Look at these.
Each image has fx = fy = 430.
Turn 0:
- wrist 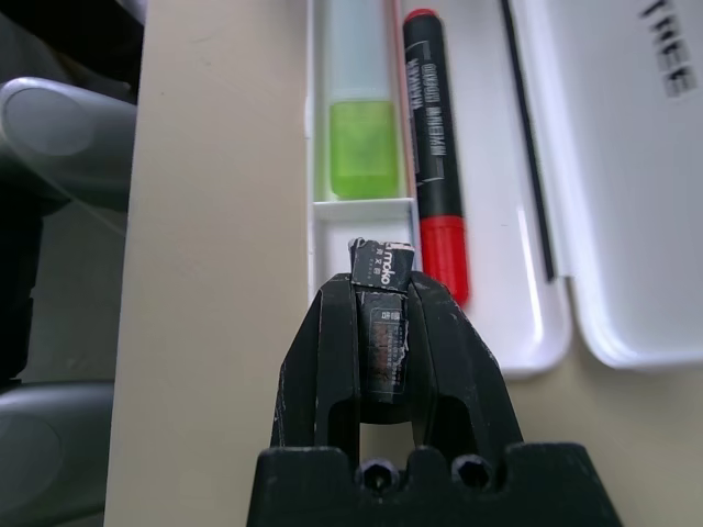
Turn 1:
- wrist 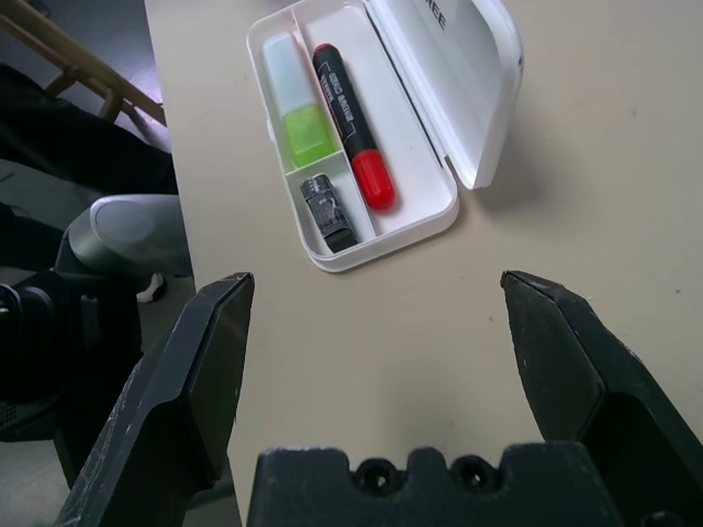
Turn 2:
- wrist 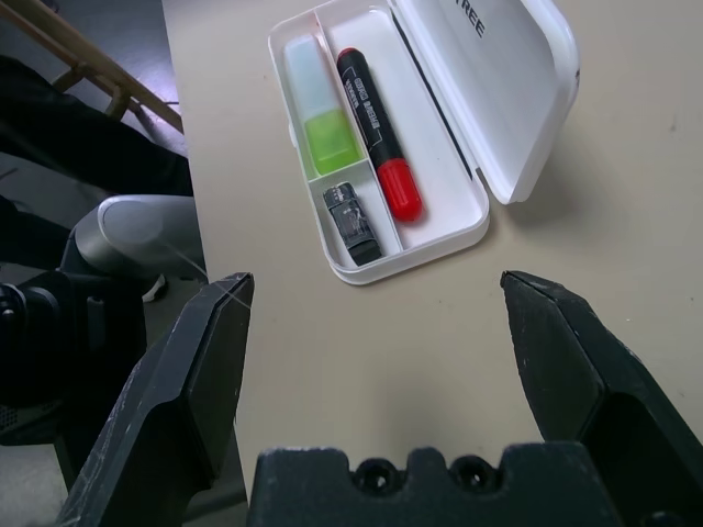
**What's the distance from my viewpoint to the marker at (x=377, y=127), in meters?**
Approximately 0.243 m.

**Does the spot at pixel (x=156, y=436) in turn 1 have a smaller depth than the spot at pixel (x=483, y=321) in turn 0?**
Yes.

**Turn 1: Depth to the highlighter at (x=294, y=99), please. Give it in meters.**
Approximately 0.272 m.

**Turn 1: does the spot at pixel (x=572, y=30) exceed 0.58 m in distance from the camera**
No.

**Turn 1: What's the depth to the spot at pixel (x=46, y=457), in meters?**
Approximately 1.135 m.

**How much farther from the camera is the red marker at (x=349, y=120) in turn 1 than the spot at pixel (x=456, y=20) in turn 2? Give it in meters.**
0.038 m.

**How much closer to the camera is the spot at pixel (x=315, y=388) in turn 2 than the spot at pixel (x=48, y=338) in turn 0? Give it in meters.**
0.719 m.

